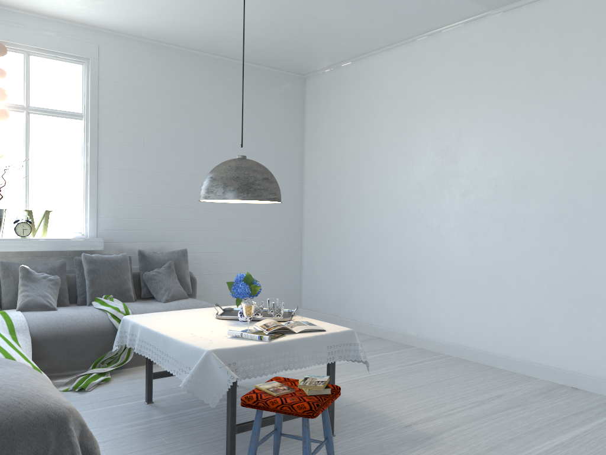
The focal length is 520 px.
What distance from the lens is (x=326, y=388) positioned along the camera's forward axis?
107 inches

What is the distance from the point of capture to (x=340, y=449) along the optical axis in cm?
336

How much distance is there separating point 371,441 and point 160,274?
343 cm

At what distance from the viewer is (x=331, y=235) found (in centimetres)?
751

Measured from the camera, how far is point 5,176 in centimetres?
569

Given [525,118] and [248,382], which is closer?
[248,382]

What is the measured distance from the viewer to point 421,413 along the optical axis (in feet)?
13.2

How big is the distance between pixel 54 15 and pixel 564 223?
575 centimetres

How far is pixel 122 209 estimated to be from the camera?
6409 mm

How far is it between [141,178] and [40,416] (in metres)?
4.26

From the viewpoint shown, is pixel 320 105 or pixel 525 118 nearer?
pixel 525 118

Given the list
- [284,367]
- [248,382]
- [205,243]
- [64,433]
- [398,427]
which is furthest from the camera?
[205,243]

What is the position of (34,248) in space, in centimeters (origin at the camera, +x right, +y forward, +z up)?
(-285, 557, -12)

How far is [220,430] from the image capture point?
3632mm

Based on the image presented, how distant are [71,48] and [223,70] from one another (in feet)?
6.45

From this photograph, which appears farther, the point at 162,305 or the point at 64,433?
the point at 162,305

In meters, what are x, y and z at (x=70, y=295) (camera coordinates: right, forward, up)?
(-2.51, 5.66, -0.63)

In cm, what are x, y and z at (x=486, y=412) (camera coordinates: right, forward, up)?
(143, 409, -136)

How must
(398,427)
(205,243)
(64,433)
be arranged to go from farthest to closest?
1. (205,243)
2. (398,427)
3. (64,433)

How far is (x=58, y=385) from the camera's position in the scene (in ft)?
14.8

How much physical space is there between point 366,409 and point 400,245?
9.08 ft

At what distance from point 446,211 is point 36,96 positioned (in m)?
4.76

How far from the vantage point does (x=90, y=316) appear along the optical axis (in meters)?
5.06
